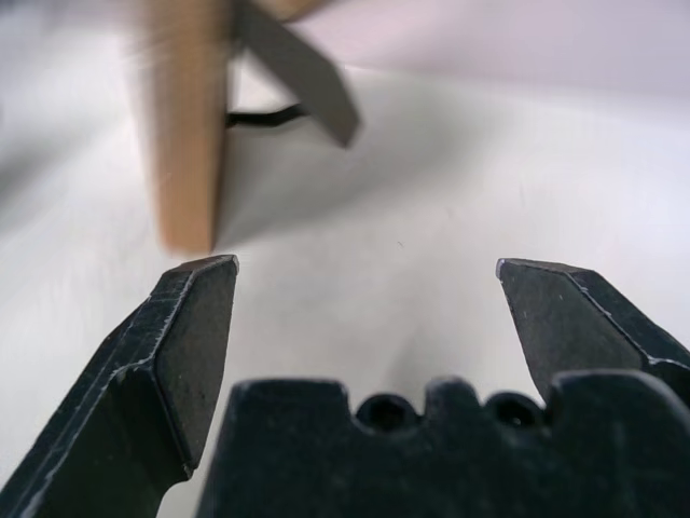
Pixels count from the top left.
(1) The point at [220, 295] vs the point at [192, 423]: how much deeper into the scene is the first? In millimetres, please.
Solution: 22 mm more distance.
(2) Camera-to-point at [418, 189] range? In millimetres, please.
Solution: The depth is 224 mm.
(3) Looking at this photo, is the point at [534, 276] farther from the camera than the point at [362, 301]?
Solution: no
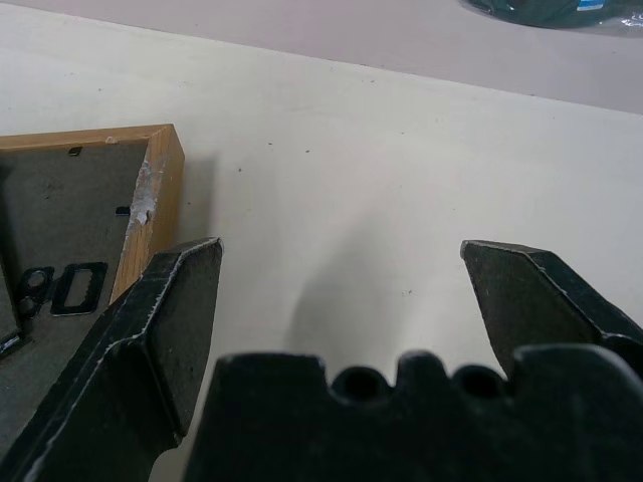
(4) The point at [276, 101] vs the point at [277, 214]: how much deeper into the scene is the first? In millimetres, please.
Solution: 48 mm more distance.
(5) Camera-to-point at [518, 290] range? In millimetres, please.
Solution: The depth is 78 mm.
(6) Looking at this photo, is the point at [120, 325] farther from the camera than the point at [14, 235]?
Solution: no
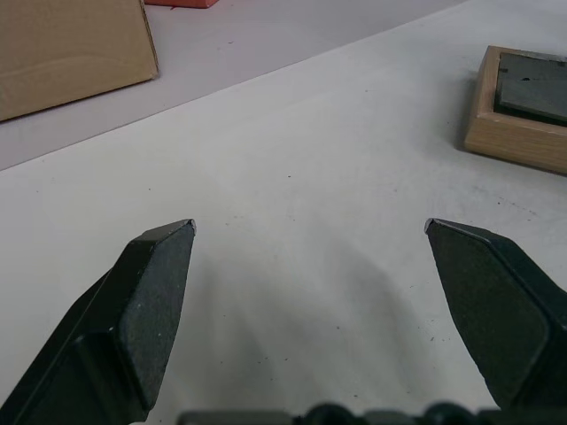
(7) The point at [73, 113] vs the point at [545, 375]: how much deeper into the scene is the first? In millimetres, please.
Solution: 199 mm more distance.
(8) Camera-to-point at [246, 366] range? In millimetres, please.
Solution: The depth is 125 mm.
(9) Looking at this photo, is the point at [361, 377] farther from the camera than the point at [112, 54]?
Solution: no
